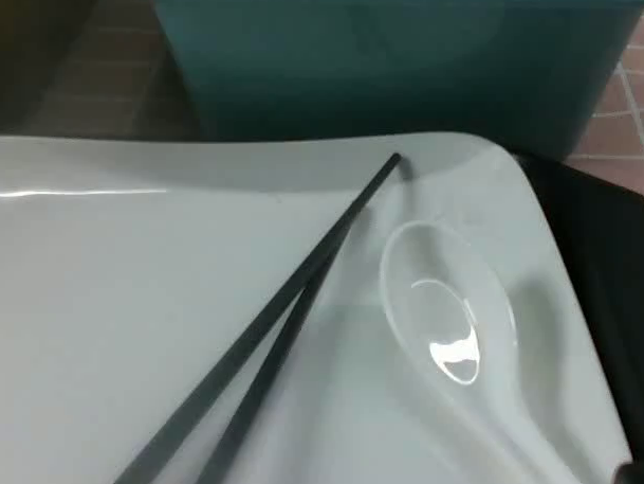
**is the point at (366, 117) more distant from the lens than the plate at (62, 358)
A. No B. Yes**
B. Yes

